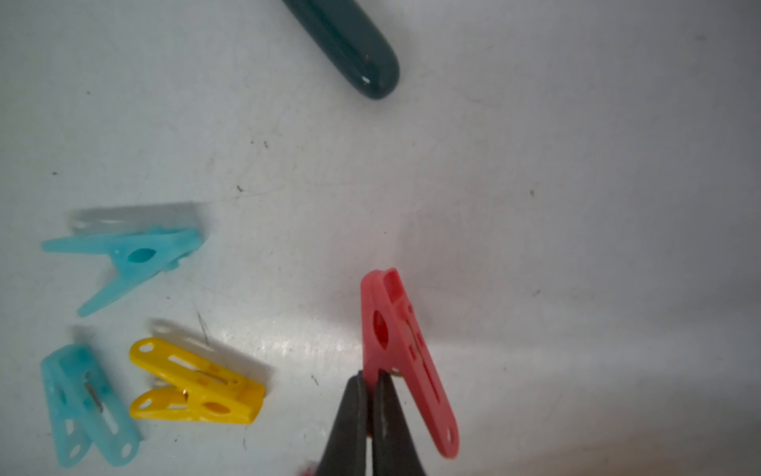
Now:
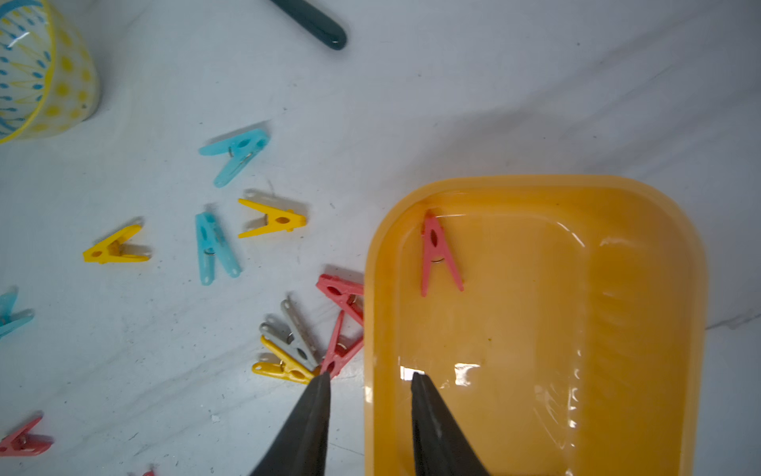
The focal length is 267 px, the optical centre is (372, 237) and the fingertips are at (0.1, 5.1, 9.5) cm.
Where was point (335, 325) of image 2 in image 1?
out of view
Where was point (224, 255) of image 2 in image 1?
[104, 426]
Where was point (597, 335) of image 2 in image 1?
out of view
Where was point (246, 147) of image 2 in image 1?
[147, 264]
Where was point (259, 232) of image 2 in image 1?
[171, 415]
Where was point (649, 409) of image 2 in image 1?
out of view
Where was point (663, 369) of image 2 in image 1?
out of view
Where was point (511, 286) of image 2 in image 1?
out of view
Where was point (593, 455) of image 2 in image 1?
out of view
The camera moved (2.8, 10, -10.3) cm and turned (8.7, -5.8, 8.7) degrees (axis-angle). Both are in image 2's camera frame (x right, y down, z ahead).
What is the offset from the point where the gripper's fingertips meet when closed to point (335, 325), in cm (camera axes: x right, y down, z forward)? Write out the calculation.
Same point in image 1: out of view, so can't triangulate
Estimated depth ≈ 21.0 cm
Right of the camera ≈ -2.9 cm
Down from the camera ≈ 6.4 cm
Offset = (right, down, depth) - fingertips = (-2.9, 6.4, 21.0) - (0.1, 5.1, 9.5) = (-3.0, 1.3, 11.5) cm
Is that point where the fingertips would close? no
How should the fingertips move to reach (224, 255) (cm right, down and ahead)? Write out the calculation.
Same point in image 1: (104, 426)
Lens distortion: small
Corrected for the turn = (104, 426) rotated by (-8.7, 5.8, -8.7) degrees = (157, 513)
Parallax in y = 513 - 255 = 258 px
Pixels from centre = 513 - 237 = 276 px
Depth = (focal length · move down - pixels from centre · move ahead) / parallax = (267 · 10 - 276 · (-10.3)) / 258 = (2670 - (-2842.8)) / 258 = 5512.8 / 258 = 21.4 cm
Right of the camera ≈ -11.8 cm
Down from the camera ≈ 1.3 cm
Offset = (right, down, depth) - fingertips = (-11.8, 1.3, 21.4) - (0.1, 5.1, 9.5) = (-11.9, -3.8, 11.9) cm
Is that point where the fingertips would close? no
